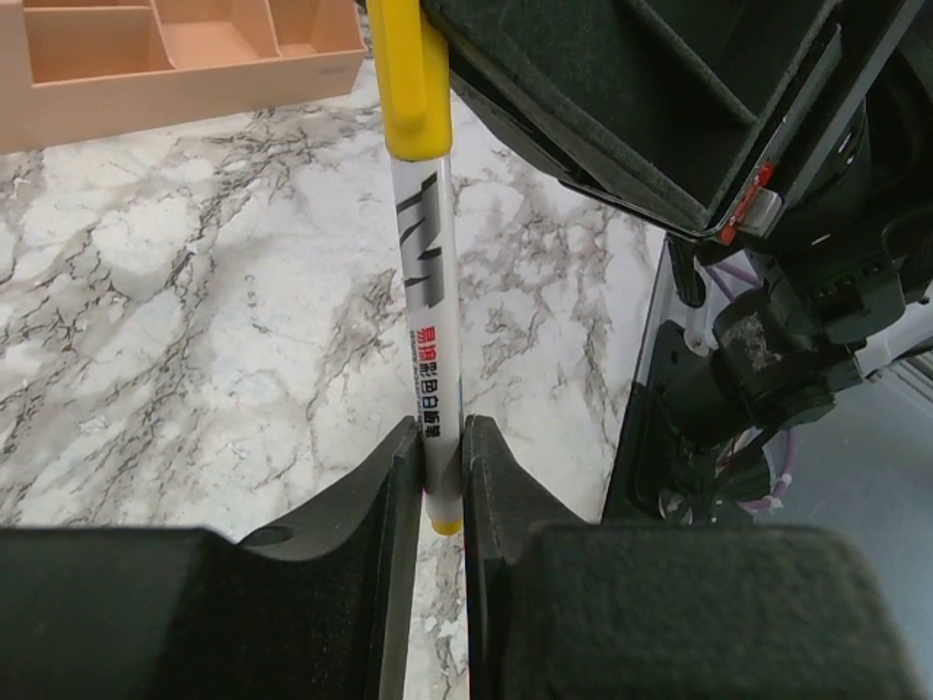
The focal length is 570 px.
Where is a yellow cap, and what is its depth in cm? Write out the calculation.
Pixel: (413, 69)
Edges: (379, 82), (447, 73)
Apparent size = √((447 − 379)² + (82 − 73)²) = 69 px
Actual size ≈ 1.0 cm
Depth = focal length × actual size / apparent size = 570 × 1.0 / 69 = 8.3 cm
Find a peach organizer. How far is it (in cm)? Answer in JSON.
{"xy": [92, 69], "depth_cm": 34.0}
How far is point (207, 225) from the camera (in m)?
0.352
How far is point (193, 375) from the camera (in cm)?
30.0
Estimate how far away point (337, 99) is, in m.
0.473
